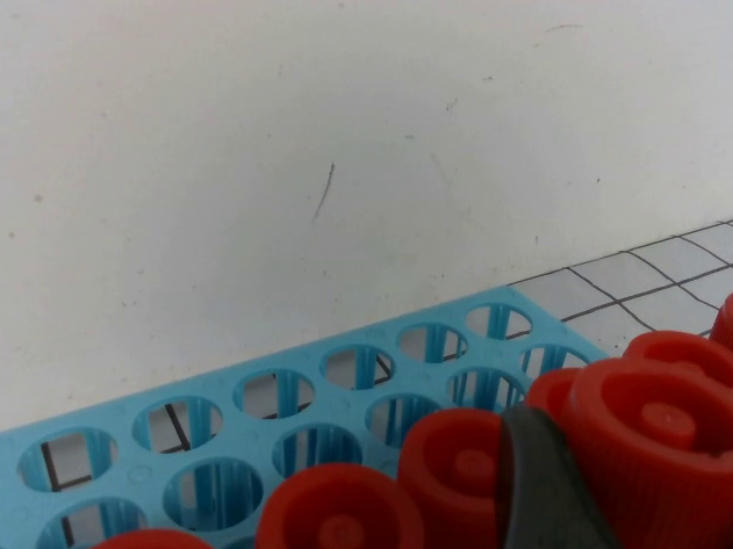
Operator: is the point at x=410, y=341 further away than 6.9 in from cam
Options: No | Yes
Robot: Yes
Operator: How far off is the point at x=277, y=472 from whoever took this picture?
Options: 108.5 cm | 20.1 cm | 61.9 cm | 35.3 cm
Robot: 20.1 cm
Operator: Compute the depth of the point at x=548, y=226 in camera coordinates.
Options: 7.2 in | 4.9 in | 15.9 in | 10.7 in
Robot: 15.9 in
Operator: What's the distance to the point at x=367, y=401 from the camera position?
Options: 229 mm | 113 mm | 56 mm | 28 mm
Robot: 229 mm
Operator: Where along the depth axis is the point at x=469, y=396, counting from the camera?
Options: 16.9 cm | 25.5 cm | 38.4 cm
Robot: 25.5 cm
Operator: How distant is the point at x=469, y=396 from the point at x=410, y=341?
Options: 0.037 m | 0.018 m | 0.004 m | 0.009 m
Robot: 0.037 m
